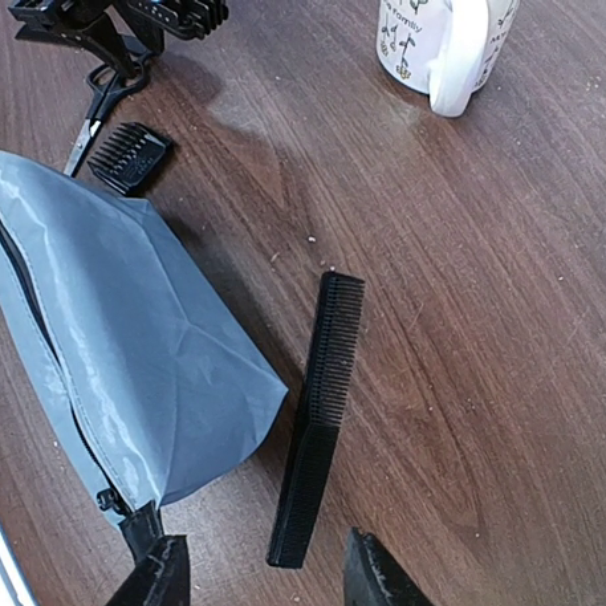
Question: Out of the scissors and the comb located at [329, 365], which is closer in?
Answer: comb

Question: From this photo, how wide is the comb located at [329, 365], in cm?
Answer: 2.5

Question: Estimate the distance from the camera to the white mug. Report lengths in cm.
Answer: 22.5

